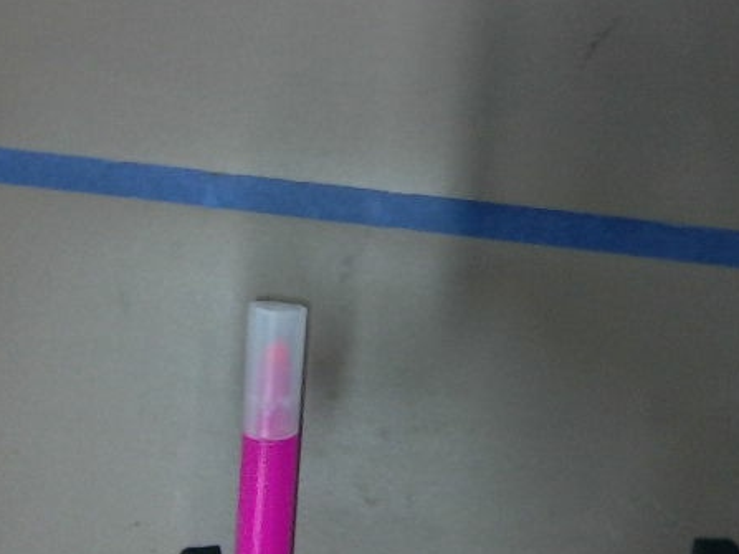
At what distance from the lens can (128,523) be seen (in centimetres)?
22.4

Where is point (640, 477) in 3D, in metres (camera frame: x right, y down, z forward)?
(0.076, 0.056, 0.211)

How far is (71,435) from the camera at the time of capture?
0.222 m

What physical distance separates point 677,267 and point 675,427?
4.4 cm

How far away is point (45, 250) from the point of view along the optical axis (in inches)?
8.52

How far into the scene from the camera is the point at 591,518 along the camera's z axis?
0.700 ft

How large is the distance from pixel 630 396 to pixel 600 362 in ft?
0.041

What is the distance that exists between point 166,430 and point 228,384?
2.3 centimetres

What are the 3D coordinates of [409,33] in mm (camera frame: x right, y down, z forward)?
(11, -64, 203)

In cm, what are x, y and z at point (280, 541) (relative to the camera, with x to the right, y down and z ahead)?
(-2.5, 7.4, 21.4)

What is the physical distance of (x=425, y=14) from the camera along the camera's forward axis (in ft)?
0.664

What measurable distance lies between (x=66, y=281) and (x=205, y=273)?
39 millimetres

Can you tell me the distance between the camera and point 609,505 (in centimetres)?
21.2

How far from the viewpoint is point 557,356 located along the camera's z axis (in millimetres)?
209

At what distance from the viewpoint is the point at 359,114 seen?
0.206 meters

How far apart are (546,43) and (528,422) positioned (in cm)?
10.2

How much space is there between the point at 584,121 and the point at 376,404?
95mm

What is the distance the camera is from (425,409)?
21.3cm
